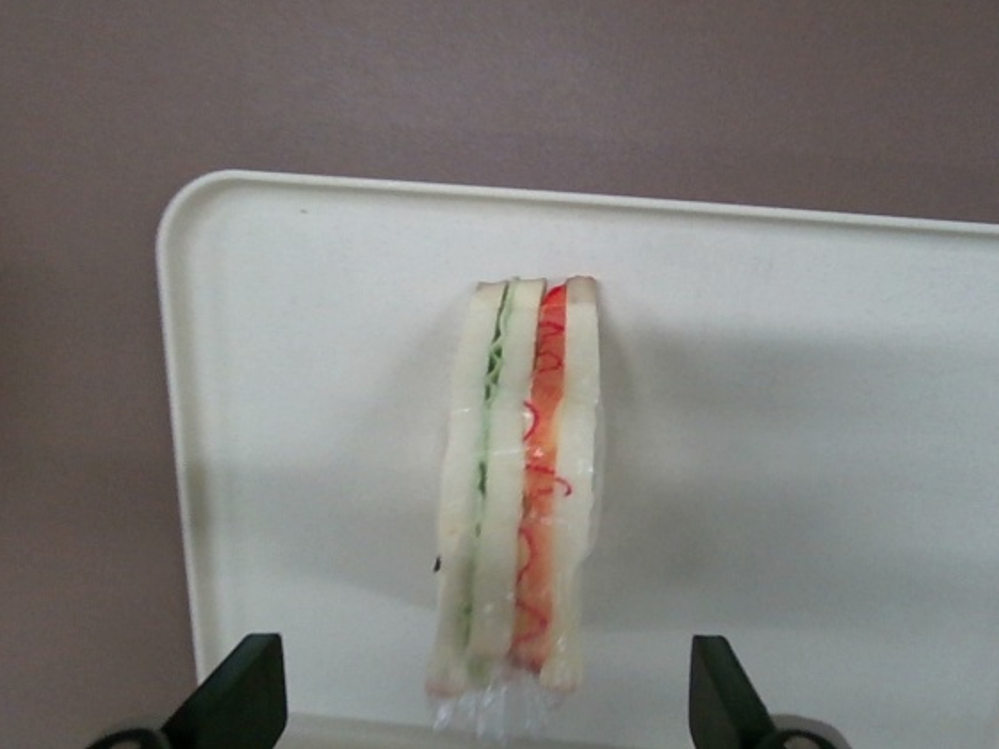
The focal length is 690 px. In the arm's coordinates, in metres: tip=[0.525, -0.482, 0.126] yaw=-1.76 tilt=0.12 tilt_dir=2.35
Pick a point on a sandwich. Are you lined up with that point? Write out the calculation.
Sandwich: pixel (519, 486)
Going straight down, the gripper lands at: (515, 550)
Offset right in the picture ≈ 0.001 m
Offset up in the picture ≈ 0.018 m
Picture right, in the arm's axes = (cos(yaw), sin(yaw)) = (cos(-1.76), sin(-1.76)) = (-0.188, -0.982)
Picture up, in the arm's axes = (-sin(yaw), cos(yaw)) = (0.982, -0.188)
Move = offset right · picture right + offset up · picture up = 0.001 · (-0.188, -0.982) + 0.018 · (0.982, -0.188) = (0.017, -0.004) m
New position = tip + move = (0.525, -0.482) + (0.017, -0.004) = (0.542, -0.486) m
Length of the move = √(0.017² + (-0.004)²) = 0.017 m
Lined up (within 0.02 m)? 0.017 < 0.02, so yes
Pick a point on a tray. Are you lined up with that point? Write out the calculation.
Tray: pixel (860, 522)
Going straight down, the gripper lands at: (515, 550)
Offset right in the picture ≈ 0.134 m
Offset up in the picture ≈ -0.021 m (measured in the arm's xy plane; from this camera angle, the point appears above the landing spot)
Picture right, in the arm's axes = (cos(yaw), sin(yaw)) = (cos(-1.76), sin(-1.76)) = (-0.188, -0.982)
Picture up, in the arm's axes = (-sin(yaw), cos(yaw)) = (0.982, -0.188)
Move = offset right · picture right + offset up · picture up = 0.134 · (-0.188, -0.982) + (-0.021) · (0.982, -0.188) = (-0.046, -0.128) m
New position = tip + move = (0.525, -0.482) + (-0.046, -0.128) = (0.479, -0.610) m
Length of the move = √((-0.046)² + (-0.128)²) = 0.136 m
Lined up (within 0.02 m)? 0.136 ≥ 0.02, so no
